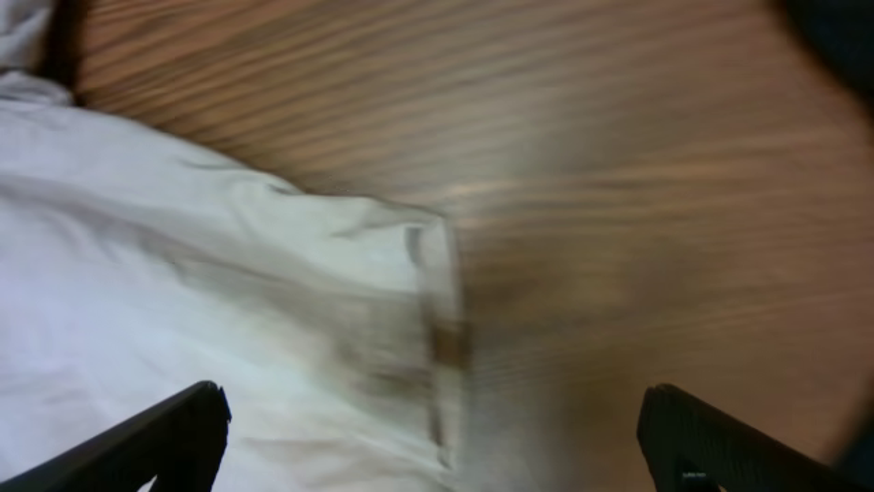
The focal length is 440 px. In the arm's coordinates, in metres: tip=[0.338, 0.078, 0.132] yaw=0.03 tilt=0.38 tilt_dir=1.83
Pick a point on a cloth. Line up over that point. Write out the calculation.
Cloth: at (193, 274)
Going straight down, the gripper lands at: (457, 293)
Offset right in the picture ≈ -0.146 m
Offset up in the picture ≈ 0.008 m
Picture right, in the arm's axes = (cos(yaw), sin(yaw)) = (cos(0.03), sin(0.03)) = (1.000, 0.030)
Picture up, in the arm's axes = (-sin(yaw), cos(yaw)) = (-0.030, 1.000)
Move = offset right * picture right + offset up * picture up = -0.146 * (1.000, 0.030) + 0.008 * (-0.030, 1.000) = (-0.146, 0.004) m
New position = tip + move = (0.338, 0.078) + (-0.146, 0.004) = (0.192, 0.082) m
Length of the move = sqrt((-0.146)^2 + 0.004^2) = 0.146 m
Lined up before moving (within 0.02 m)? 0.146 >= 0.02, so no
